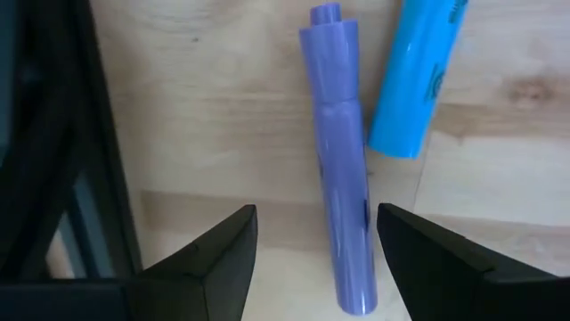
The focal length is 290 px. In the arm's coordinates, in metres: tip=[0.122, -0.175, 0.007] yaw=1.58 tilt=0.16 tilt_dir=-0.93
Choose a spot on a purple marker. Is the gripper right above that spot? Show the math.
Purple marker: at (339, 196)
Spot straight below the gripper: (315, 197)
Gap right in the image ≈ 0.009 m
Gap up in the image ≈ 0.011 m
Image right, in the arm's axes = (cos(yaw), sin(yaw)) = (cos(1.58), sin(1.58)) = (-0.009, 1.000)
Image up, in the arm's axes = (-sin(yaw), cos(yaw)) = (-1.000, -0.009)
Move = gap right × image right + gap up × image up = 0.009 × (-0.009, 1.000) + 0.011 × (-1.000, -0.009) = (-0.011, 0.009) m
New position = tip + move = (0.122, -0.175) + (-0.011, 0.009) = (0.111, -0.166) m
Length of the move = √((-0.011)² + 0.009²) = 0.014 m
Lined up (within 0.02 m)? 0.014 < 0.02, so yes
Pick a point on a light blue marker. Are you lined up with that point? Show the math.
Light blue marker: at (417, 80)
Spot straight below the gripper: (315, 197)
Gap right in the image ≈ 0.030 m
Gap up in the image ≈ 0.050 m
Image right, in the arm's axes = (cos(yaw), sin(yaw)) = (cos(1.58), sin(1.58)) = (-0.009, 1.000)
Image up, in the arm's axes = (-sin(yaw), cos(yaw)) = (-1.000, -0.009)
Move = gap right × image right + gap up × image up = 0.030 × (-0.009, 1.000) + 0.050 × (-1.000, -0.009) = (-0.050, 0.030) m
New position = tip + move = (0.122, -0.175) + (-0.050, 0.030) = (0.072, -0.145) m
Length of the move = √((-0.050)² + 0.030²) = 0.058 m
Lined up (within 0.02 m)? 0.058 ≥ 0.02, so no
